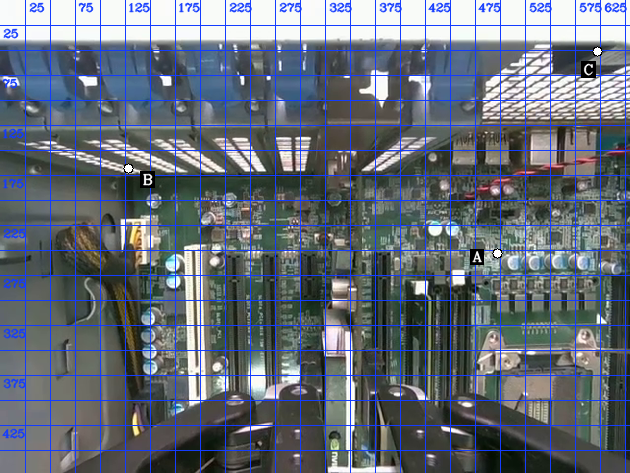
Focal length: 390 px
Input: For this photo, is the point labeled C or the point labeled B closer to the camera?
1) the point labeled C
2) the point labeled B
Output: 1
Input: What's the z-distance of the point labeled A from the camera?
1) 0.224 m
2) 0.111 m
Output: 1
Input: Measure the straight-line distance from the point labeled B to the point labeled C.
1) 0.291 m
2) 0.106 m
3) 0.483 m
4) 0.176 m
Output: 4
